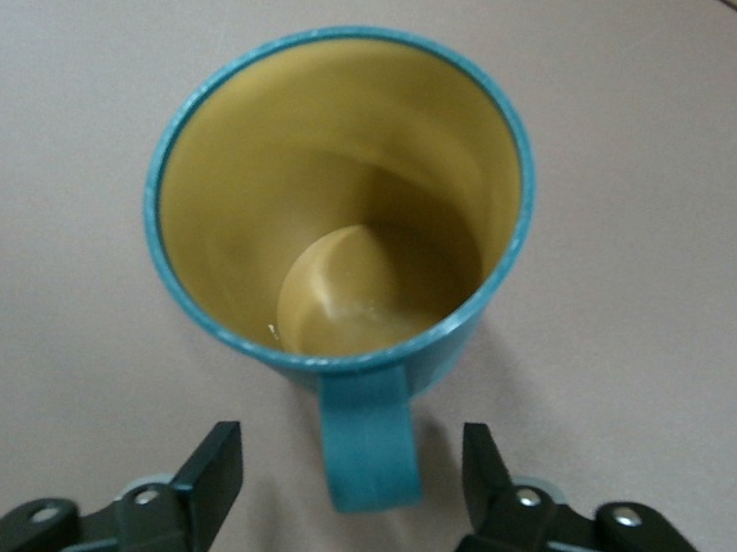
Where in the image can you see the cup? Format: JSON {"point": [339, 204]}
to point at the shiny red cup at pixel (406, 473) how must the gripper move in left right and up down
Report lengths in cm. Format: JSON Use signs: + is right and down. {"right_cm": null, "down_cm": null}
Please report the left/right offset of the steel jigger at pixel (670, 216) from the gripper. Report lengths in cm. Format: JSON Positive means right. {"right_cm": null}
